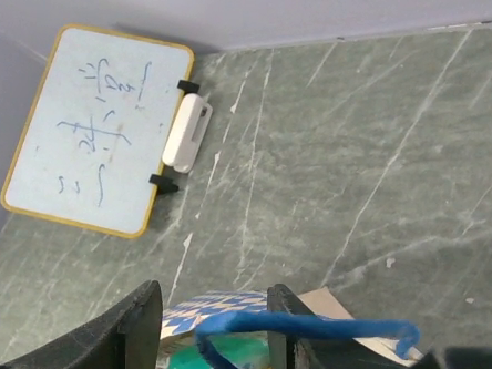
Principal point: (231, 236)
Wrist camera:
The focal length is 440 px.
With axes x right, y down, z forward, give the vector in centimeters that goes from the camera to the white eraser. [-6.1, -14.0, 58.8]
